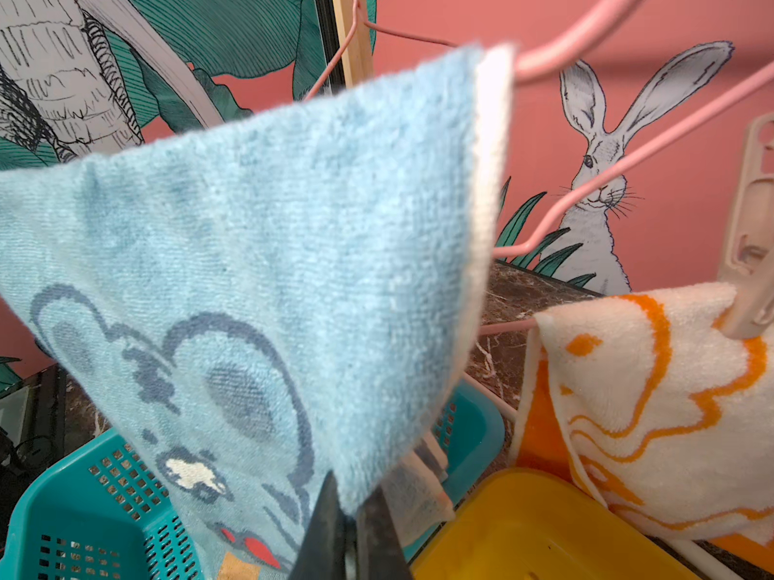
How far should the hand move laterally to line up with the cream towel @ <670, 391>? Round it.
right 15 cm
How much farther forward along the tool axis is the cream towel @ <670, 391> than the fingertips? Round it.
6 cm
